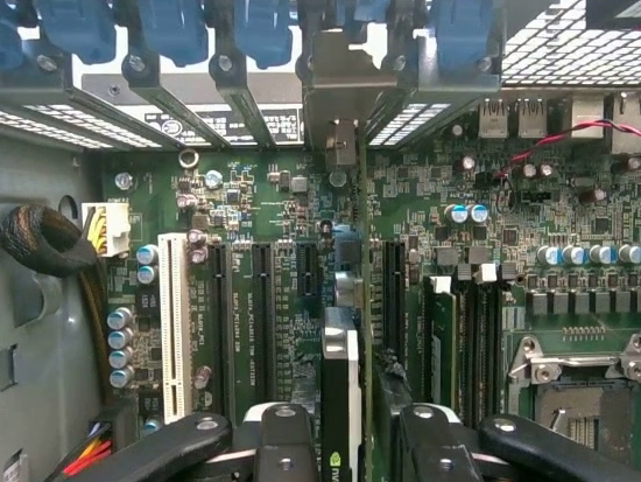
Operator: I want to know how far the spot at <183, 438> is from the camera.
Robot: Approx. 3.6 inches.
Operator: Is distance camera to the gpu at pixel <338, 399> smaller than 10 inches?
Robot: Yes.
Operator: Depth check: is the spot at <35, 241> in front of the motherboard at pixel <558, 242> from the camera's point of view?
Robot: Yes.
Operator: Could you estimate how far the spot at <249, 28> is from the camera?
Robot: Approx. 3.7 inches.
Operator: Tell me the distance from the viewpoint to the spot at <141, 197>.
Robot: Approx. 8.5 inches.
Operator: What is the distance between the camera and the spot at <65, 374>?
Robot: Approx. 7.6 inches.
Operator: From the gpu at pixel <338, 399>, how far is the motherboard at pixel <558, 242>?
Robot: Approx. 5.8 inches.
Operator: Estimate, in the real 3D scene, the distance from the spot at <35, 241> to the spot at <249, 28>.
Robot: Approx. 4.3 inches.
